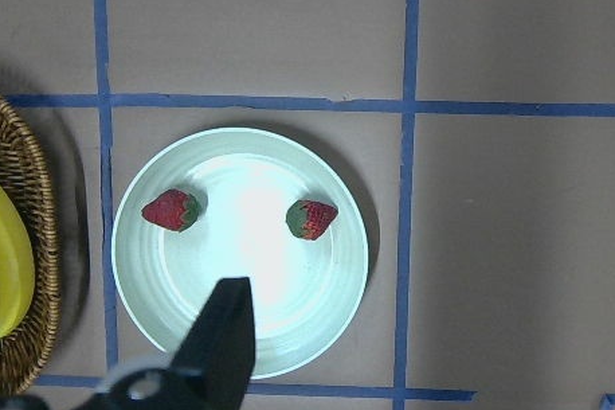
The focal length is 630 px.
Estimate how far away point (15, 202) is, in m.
0.496
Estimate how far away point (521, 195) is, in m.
0.493
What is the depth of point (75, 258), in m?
0.510
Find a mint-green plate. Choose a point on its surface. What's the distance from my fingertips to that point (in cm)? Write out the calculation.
Where the fingertips would meet: at (440, 294), depth ~ 15.9 cm
Mint-green plate: at (247, 174), depth ~ 49.0 cm
Ahead = object depth - fingertip depth = 49.0 - 15.9 = 33.1 cm
Right of the fingertips ~ -12.6 cm
Down from the fingertips ~ -1.3 cm
Distance = sqrt(ahead**2 + right**2 + down**2) = sqrt(33.1**2 + (-12.6)**2 + (-1.3)**2) = 35.4 cm
